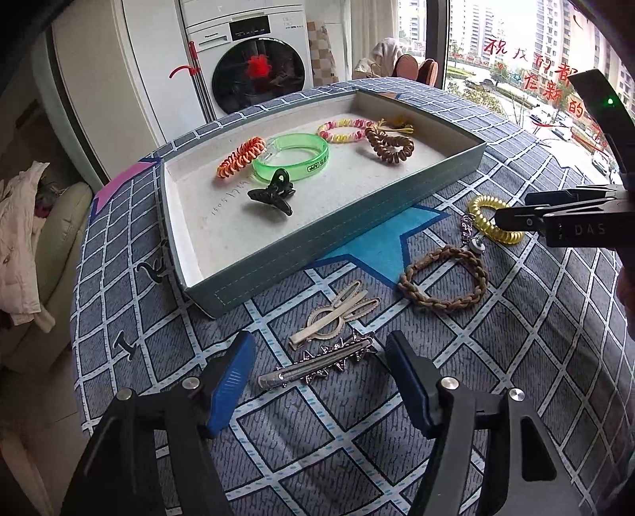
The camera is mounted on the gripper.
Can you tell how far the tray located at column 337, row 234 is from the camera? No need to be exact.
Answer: Approximately 15 cm.
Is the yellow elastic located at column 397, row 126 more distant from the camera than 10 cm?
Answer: yes
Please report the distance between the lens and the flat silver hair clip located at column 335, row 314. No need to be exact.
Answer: Roughly 13 cm.
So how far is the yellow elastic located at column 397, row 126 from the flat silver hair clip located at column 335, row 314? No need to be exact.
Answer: ~26 cm
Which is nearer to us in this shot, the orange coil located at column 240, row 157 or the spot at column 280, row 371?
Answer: Closer: the spot at column 280, row 371
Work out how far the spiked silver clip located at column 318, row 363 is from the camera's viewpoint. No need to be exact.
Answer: The spiked silver clip located at column 318, row 363 sits about 11 cm away.
